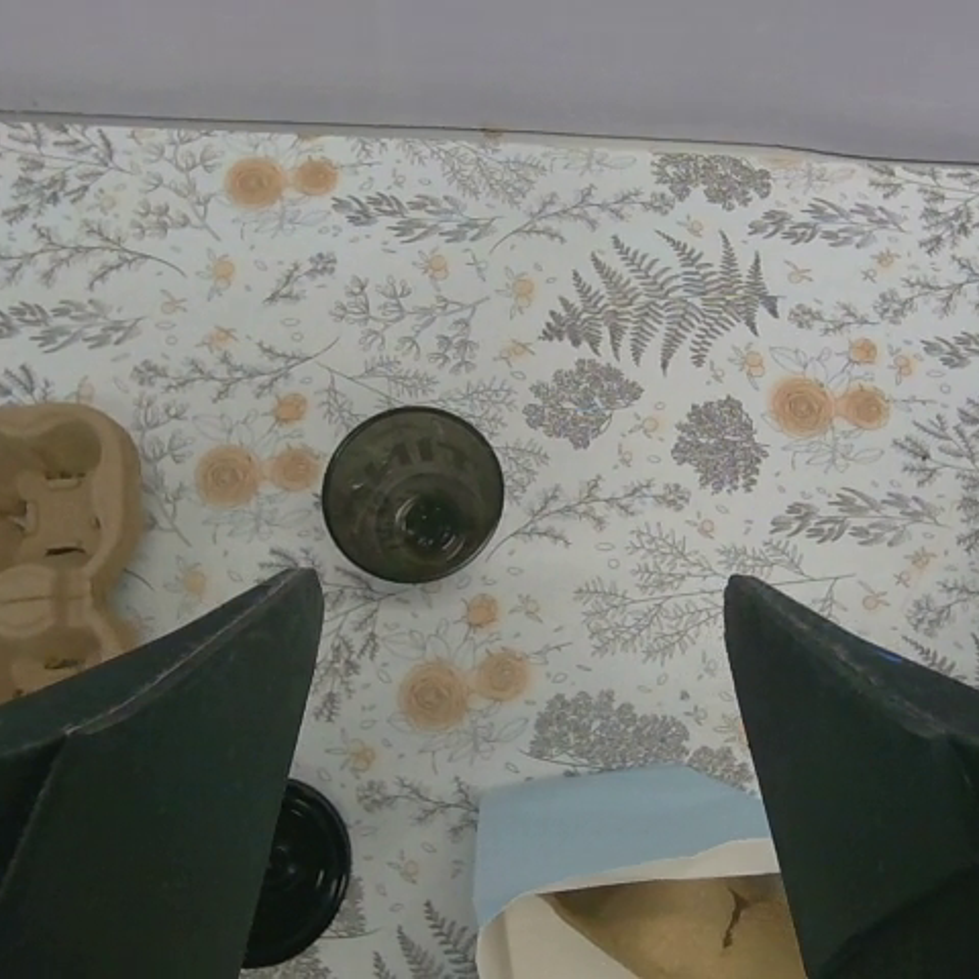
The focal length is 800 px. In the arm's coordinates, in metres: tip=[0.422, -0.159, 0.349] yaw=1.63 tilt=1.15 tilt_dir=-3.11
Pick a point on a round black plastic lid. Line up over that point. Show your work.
Round black plastic lid: pixel (304, 886)
Going straight down, the gripper lands at: (489, 681)
Error right in the image ≈ -0.094 m
Error up in the image ≈ -0.107 m
Image right, in the arm's axes = (cos(yaw), sin(yaw)) = (cos(1.63), sin(1.63)) = (-0.059, 0.998)
Image up, in the arm's axes = (-sin(yaw), cos(yaw)) = (-0.998, -0.059)
Move = error right * image right + error up * image up = -0.094 * (-0.059, 0.998) + (-0.107) * (-0.998, -0.059) = (0.112, -0.087) m
Goal = tip + move = (0.422, -0.159) + (0.112, -0.087) = (0.534, -0.246) m
Length of the move = sqrt(0.112^2 + (-0.087)^2) = 0.142 m
Lined up before the move (within 0.02 m)? 0.142 >= 0.02, so no
